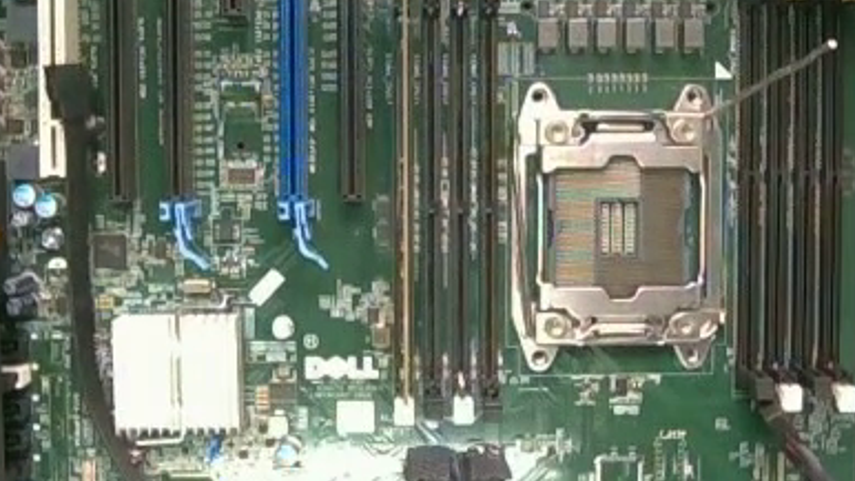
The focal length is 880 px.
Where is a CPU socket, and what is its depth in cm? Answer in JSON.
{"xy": [619, 191], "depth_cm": 31.4}
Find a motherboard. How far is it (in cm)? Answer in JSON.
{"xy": [481, 140], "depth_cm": 31.4}
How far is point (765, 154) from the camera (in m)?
0.317
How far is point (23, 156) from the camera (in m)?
0.309
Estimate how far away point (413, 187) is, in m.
0.314
